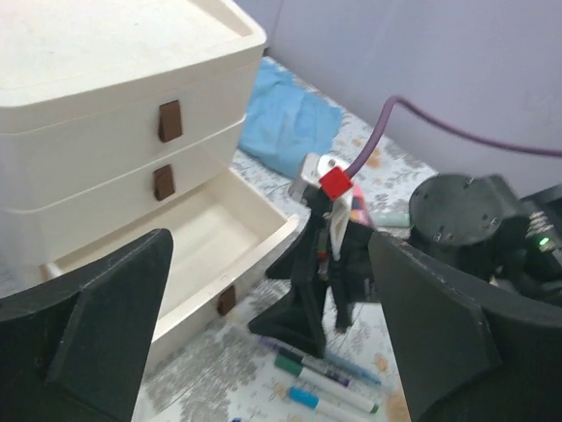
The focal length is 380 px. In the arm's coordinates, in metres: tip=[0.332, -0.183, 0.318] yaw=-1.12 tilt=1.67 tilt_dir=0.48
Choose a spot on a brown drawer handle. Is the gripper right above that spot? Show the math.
Brown drawer handle: at (170, 126)
Spot straight below the gripper: (238, 307)
Gap right in the picture ≈ -0.067 m
Gap up in the picture ≈ 0.186 m
Picture right, in the arm's axes = (cos(yaw), sin(yaw)) = (cos(-1.12), sin(-1.12)) = (0.436, -0.900)
Picture up, in the arm's axes = (-sin(yaw), cos(yaw)) = (0.900, 0.436)
Move = gap right × picture right + gap up × picture up = -0.067 × (0.436, -0.900) + 0.186 × (0.900, 0.436) = (0.138, 0.141) m
Goal = tip + move = (0.332, -0.183) + (0.138, 0.141) = (0.470, -0.042) m
Length of the move = √(0.138² + 0.141²) = 0.197 m
Lined up (within 0.02 m)? 0.197 ≥ 0.02, so no
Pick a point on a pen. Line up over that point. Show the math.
Pen: at (307, 375)
Spot straight below the gripper: (238, 307)
Gap right in the picture ≈ 0.125 m
Gap up in the picture ≈ 0.063 m (measured in the arm's xy plane; from this camera angle, the point appears below the landing spot)
Picture right, in the arm's axes = (cos(yaw), sin(yaw)) = (cos(-1.12), sin(-1.12)) = (0.436, -0.900)
Picture up, in the arm's axes = (-sin(yaw), cos(yaw)) = (0.900, 0.436)
Move = gap right × picture right + gap up × picture up = 0.125 × (0.436, -0.900) + 0.063 × (0.900, 0.436) = (0.111, -0.085) m
Goal = tip + move = (0.332, -0.183) + (0.111, -0.085) = (0.443, -0.268) m
Length of the move = √(0.111² + (-0.085)²) = 0.140 m
Lined up to begin with (within 0.02 m)? 0.140 ≥ 0.02, so no
